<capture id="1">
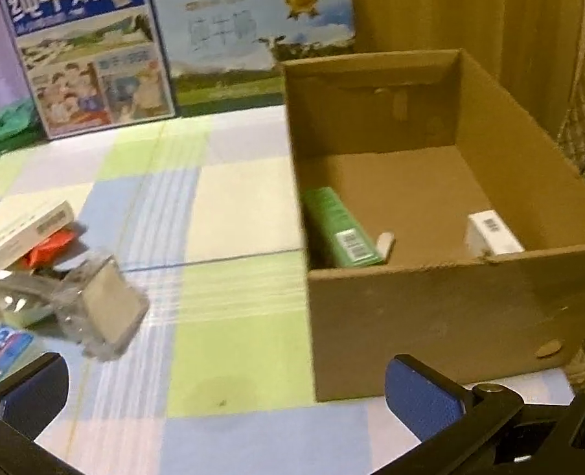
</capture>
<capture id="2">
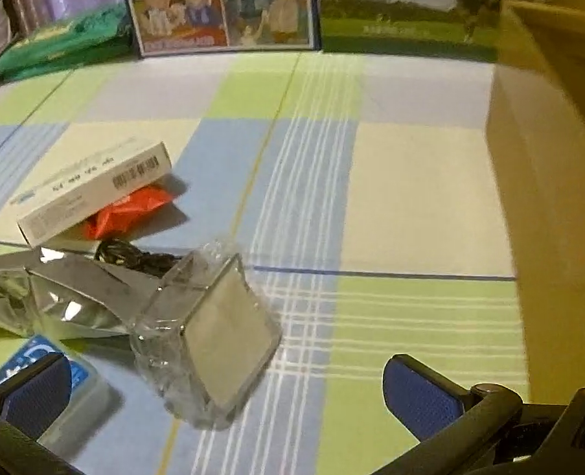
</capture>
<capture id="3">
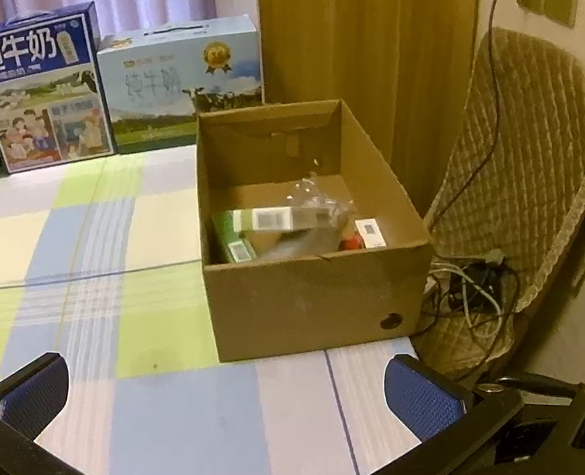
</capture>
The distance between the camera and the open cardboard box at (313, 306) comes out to 458 millimeters.
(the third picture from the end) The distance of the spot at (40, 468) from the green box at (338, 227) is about 348 millimeters.
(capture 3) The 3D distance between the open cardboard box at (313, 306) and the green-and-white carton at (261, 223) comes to 122 millimeters.
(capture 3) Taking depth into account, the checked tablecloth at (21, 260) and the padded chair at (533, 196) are 871 millimeters apart.
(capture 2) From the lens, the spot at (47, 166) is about 410 millimeters away.
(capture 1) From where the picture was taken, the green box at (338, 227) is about 396 millimeters away.
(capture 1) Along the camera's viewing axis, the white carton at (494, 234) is 409 millimeters out.
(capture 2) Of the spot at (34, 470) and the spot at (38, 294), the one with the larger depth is the spot at (38, 294).
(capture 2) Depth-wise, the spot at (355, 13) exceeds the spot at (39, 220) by 188 millimeters.
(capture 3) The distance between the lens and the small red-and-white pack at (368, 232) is 593 millimeters.
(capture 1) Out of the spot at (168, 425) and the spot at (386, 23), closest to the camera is the spot at (168, 425).
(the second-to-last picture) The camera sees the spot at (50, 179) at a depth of 344 millimeters.
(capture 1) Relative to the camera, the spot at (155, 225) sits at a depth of 523 millimeters.
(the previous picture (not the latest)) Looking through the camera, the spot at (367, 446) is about 229 millimeters away.
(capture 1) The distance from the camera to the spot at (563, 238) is 349 millimeters.
